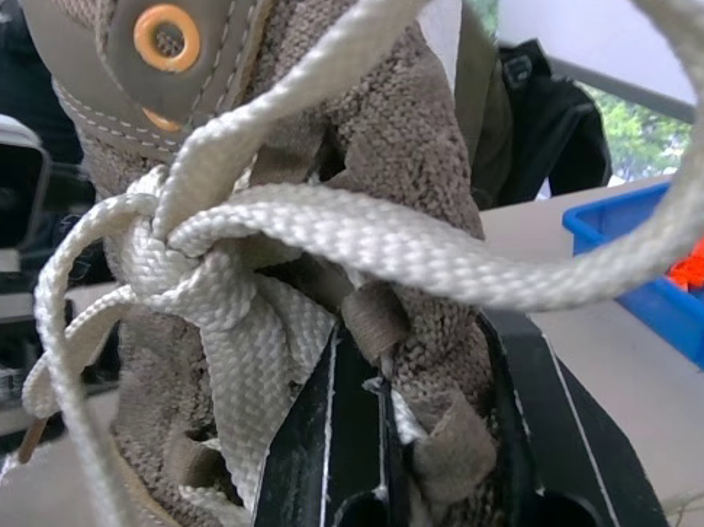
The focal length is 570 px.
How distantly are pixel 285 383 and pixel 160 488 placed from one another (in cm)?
3.2

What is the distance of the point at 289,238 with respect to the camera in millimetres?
63

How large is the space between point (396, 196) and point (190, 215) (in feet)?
0.083

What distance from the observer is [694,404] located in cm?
40.9

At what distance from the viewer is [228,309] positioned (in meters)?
0.079

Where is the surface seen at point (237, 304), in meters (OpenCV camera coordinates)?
(-0.016, 0.006, 0.079)

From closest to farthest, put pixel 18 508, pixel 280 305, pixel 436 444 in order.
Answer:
1. pixel 436 444
2. pixel 280 305
3. pixel 18 508

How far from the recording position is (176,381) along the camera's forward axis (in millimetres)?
98

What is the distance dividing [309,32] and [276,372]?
0.048 m

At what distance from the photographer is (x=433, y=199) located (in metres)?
0.068

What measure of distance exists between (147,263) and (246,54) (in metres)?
0.031

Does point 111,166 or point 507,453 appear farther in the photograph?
point 111,166

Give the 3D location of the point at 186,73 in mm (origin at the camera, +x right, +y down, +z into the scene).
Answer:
(-23, -27, 81)

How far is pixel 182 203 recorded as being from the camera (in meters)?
0.070

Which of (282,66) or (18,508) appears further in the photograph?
(18,508)

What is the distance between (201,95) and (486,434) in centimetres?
6.0

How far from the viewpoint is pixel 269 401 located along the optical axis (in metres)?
0.087

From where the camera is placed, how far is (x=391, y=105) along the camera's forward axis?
0.065 metres

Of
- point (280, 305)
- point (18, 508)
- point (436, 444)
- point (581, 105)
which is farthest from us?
point (581, 105)

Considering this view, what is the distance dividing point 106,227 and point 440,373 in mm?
51

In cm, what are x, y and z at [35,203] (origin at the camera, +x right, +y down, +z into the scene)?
(-10.2, -1.9, 18.8)

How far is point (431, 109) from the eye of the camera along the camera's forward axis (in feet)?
0.225

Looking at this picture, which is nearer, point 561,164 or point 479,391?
point 479,391
